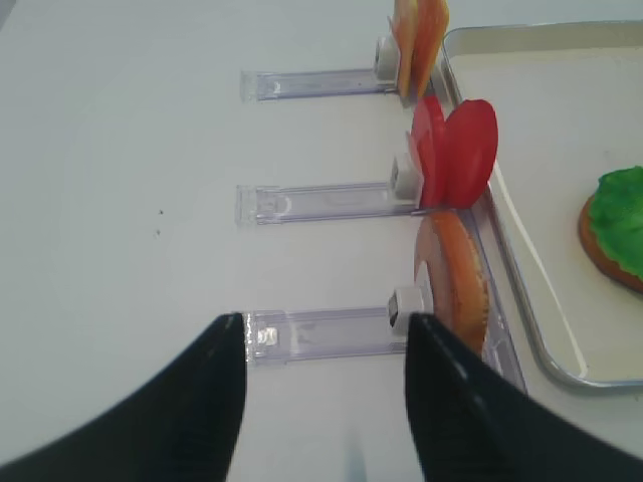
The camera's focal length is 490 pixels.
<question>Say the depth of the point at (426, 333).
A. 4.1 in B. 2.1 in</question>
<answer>A. 4.1 in</answer>
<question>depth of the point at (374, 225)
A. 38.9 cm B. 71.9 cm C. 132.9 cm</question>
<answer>A. 38.9 cm</answer>
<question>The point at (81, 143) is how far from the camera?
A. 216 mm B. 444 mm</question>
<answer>B. 444 mm</answer>
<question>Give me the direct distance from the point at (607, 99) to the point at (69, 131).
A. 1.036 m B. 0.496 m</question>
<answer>B. 0.496 m</answer>
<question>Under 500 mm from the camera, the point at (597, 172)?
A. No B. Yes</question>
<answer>B. Yes</answer>
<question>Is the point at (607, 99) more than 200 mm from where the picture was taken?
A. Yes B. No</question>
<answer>A. Yes</answer>
